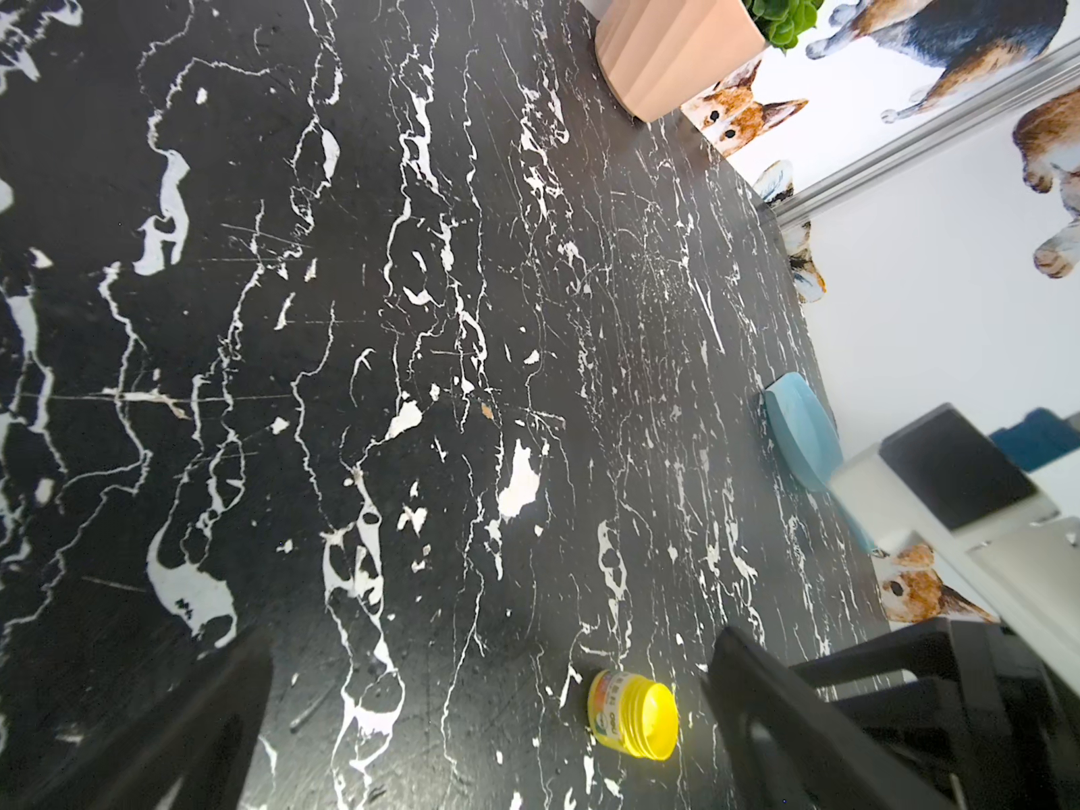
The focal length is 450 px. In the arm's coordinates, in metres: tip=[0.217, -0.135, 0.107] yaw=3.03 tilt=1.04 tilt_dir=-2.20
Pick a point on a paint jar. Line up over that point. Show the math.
Paint jar: at (630, 704)
Going straight down, the gripper lands at: (321, 625)
Gap right in the picture ≈ 0.141 m
Gap up in the picture ≈ -0.038 m
Picture right, in the arm's axes = (cos(yaw), sin(yaw)) = (cos(3.03), sin(3.03)) = (-0.994, 0.111)
Picture up, in the arm's axes = (-sin(yaw), cos(yaw)) = (-0.111, -0.994)
Move = gap right × picture right + gap up × picture up = 0.141 × (-0.994, 0.111) + (-0.038) × (-0.111, -0.994) = (-0.136, 0.053) m
Goal = tip + move = (0.217, -0.135) + (-0.136, 0.053) = (0.081, -0.082) m
Distance to move = √((-0.136)² + 0.053²) = 0.146 m
Lined up before the move (within 0.02 m)? 0.146 ≥ 0.02, so no
